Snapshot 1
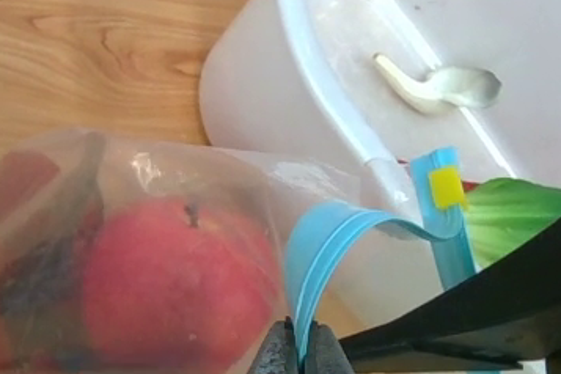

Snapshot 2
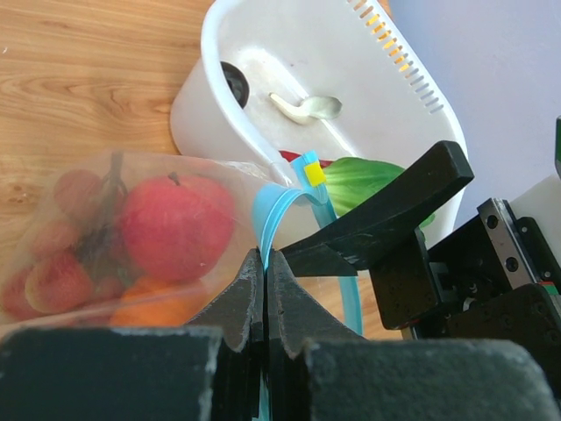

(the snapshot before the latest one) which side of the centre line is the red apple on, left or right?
left
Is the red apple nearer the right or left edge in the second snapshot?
left
